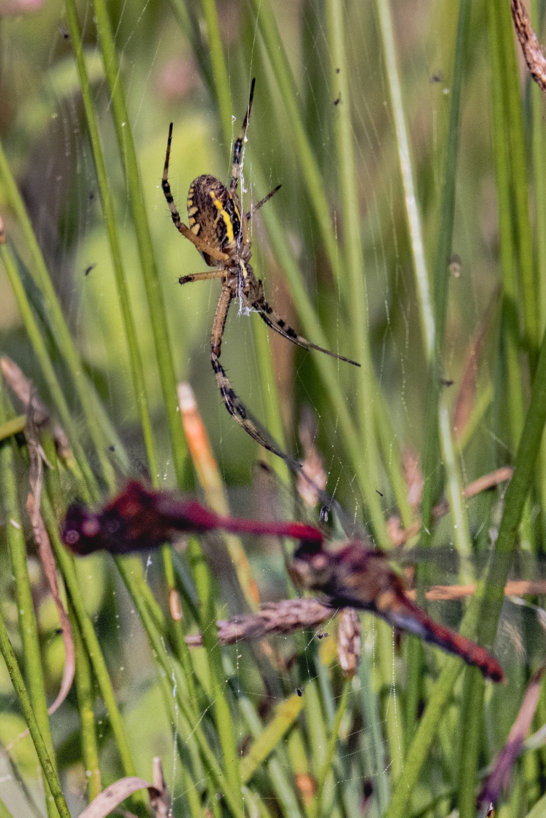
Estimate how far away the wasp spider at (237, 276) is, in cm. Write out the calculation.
Edges: (168, 135), (285, 456)
Physical size ≈ 4.8 cm
Size in pixels = √((285 - 168)² + (456 - 135)²) = 342 px
Focal length ≈ 13530 px
Depth = focal length · physical size / size in pixels = 13530 · 4.8 / 342 = 189.9 cm
